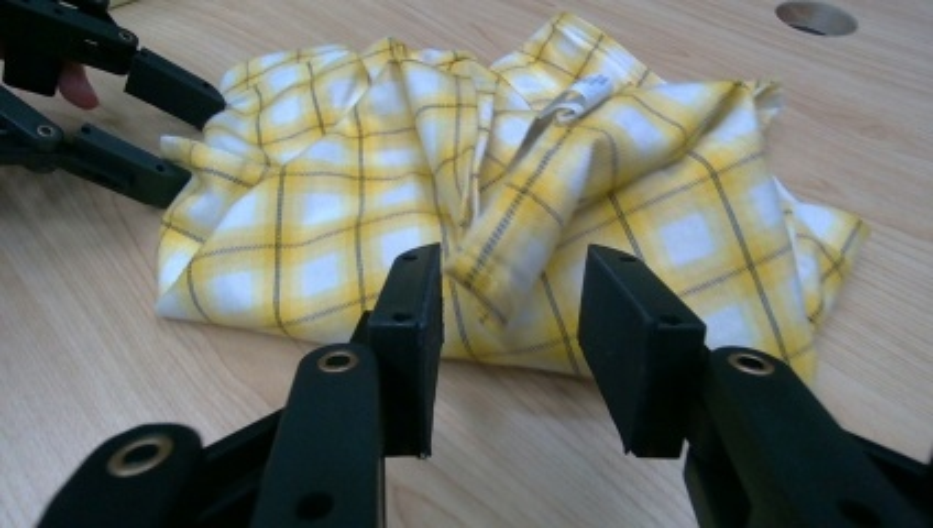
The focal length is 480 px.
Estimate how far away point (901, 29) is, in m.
0.308
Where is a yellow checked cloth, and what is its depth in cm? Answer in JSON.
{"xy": [379, 150], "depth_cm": 20.1}
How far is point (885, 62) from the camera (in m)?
0.285
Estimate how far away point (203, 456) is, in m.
0.060
